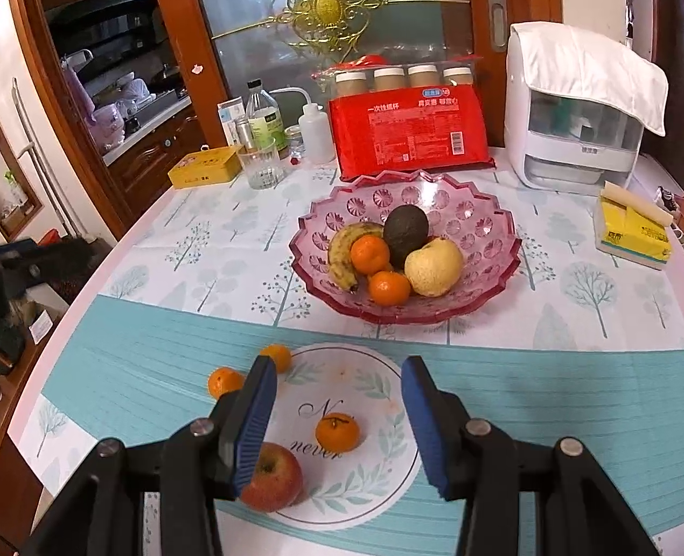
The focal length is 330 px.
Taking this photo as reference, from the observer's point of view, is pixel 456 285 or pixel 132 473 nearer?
pixel 132 473

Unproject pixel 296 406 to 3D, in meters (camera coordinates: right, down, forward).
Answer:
(-0.048, 0.136, 0.327)

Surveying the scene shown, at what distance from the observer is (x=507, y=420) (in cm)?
27.6

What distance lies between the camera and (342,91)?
51.4 cm

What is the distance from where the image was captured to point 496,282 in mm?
313

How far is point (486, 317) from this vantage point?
1.185ft

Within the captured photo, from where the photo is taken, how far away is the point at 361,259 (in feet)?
1.21

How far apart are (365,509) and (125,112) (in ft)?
6.07

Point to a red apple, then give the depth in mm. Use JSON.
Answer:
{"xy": [277, 481], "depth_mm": 229}

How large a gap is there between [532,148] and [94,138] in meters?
1.67

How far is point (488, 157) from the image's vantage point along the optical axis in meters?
0.56

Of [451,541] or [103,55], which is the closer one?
[451,541]

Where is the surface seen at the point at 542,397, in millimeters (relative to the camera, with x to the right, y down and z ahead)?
(209, 124, 282)

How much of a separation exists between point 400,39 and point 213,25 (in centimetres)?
45.2

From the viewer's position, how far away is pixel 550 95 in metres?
0.38

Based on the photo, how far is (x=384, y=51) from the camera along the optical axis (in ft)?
1.92

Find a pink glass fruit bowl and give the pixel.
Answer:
(494,220)

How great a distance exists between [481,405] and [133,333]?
0.48 metres
